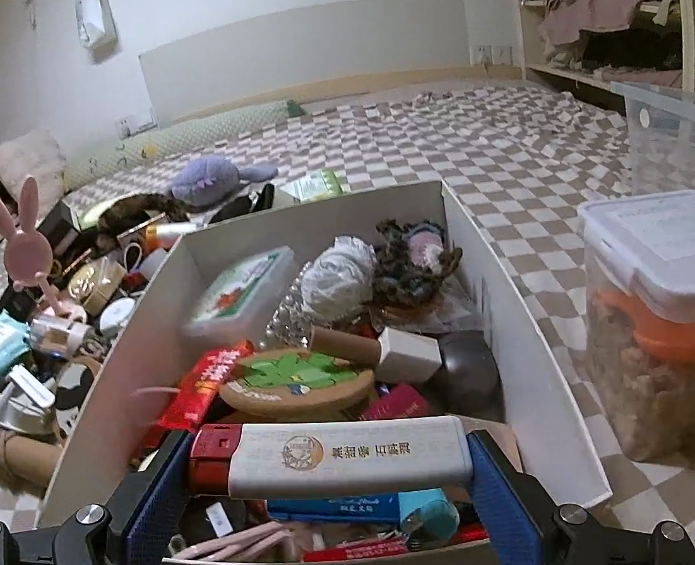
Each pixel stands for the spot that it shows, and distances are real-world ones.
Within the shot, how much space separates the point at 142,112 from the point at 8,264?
110.2 cm

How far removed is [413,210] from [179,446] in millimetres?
306

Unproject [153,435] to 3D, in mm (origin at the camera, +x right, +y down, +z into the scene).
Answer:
(-133, 102, 228)

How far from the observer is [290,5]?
107.6 cm

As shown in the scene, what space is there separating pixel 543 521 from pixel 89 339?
1.486ft

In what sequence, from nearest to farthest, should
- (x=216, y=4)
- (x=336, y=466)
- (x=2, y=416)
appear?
(x=336, y=466), (x=2, y=416), (x=216, y=4)

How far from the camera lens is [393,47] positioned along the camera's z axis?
1.20 metres

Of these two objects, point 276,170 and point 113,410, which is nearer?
point 113,410

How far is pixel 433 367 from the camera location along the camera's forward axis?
23.6 centimetres

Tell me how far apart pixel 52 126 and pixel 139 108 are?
1.355ft

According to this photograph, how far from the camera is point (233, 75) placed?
3.915 feet

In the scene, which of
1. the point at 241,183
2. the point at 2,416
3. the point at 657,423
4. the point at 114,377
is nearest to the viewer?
the point at 657,423

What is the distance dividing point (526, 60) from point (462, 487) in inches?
63.03

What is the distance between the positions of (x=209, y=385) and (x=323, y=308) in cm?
9.5

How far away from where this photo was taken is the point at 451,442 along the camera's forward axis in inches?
3.99

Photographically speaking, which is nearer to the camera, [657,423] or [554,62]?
[657,423]

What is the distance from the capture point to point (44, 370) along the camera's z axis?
1.262 feet

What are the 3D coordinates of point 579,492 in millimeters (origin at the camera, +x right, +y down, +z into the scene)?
(94, 79, 118)

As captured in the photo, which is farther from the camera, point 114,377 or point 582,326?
point 582,326

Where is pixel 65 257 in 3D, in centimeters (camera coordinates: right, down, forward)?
(-47.0, -5.8, 53.2)

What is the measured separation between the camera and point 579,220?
23.5 centimetres

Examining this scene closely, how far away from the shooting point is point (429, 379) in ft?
0.78

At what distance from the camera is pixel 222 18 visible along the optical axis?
1.07m
